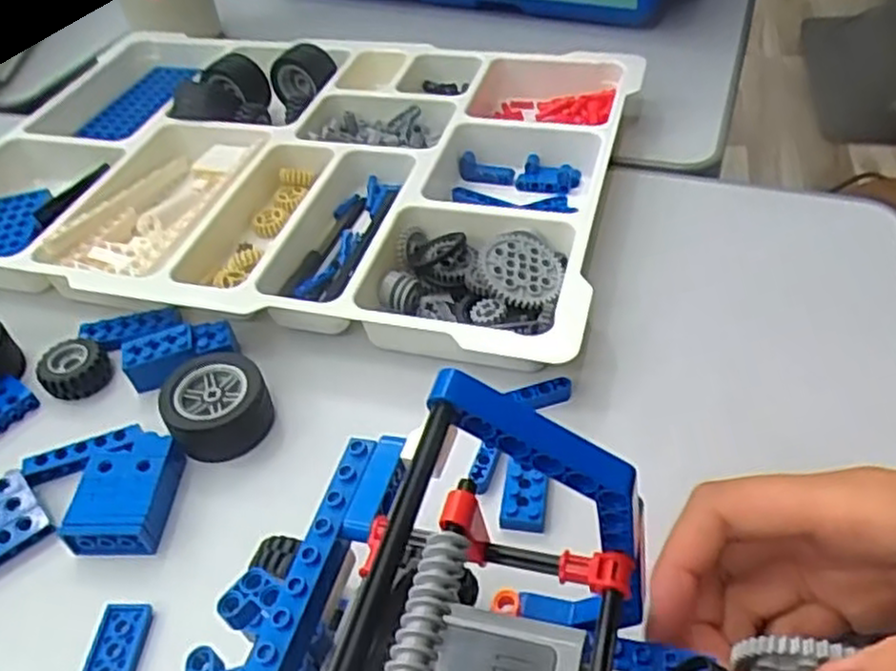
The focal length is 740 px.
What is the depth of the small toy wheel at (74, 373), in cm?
34.3
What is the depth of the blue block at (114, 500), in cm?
29.1
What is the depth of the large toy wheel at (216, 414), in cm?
31.4
